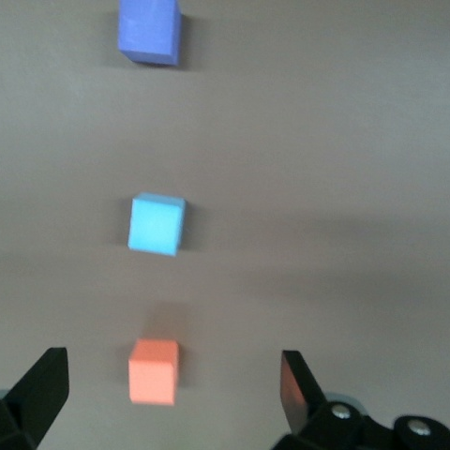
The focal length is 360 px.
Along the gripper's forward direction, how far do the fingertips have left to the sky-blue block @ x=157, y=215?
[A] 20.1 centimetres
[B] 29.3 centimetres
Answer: B
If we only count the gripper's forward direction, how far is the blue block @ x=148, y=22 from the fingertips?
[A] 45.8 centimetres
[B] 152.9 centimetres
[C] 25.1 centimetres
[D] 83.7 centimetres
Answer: C
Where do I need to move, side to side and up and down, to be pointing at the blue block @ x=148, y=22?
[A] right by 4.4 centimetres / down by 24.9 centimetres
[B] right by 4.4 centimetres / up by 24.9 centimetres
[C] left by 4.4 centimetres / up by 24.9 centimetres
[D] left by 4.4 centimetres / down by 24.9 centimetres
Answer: C
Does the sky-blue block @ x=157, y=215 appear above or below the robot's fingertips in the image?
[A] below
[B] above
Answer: B
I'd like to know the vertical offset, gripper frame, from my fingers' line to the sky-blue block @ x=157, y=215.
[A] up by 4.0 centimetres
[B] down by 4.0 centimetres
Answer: A
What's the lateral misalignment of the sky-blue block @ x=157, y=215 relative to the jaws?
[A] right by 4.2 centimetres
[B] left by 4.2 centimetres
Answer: B
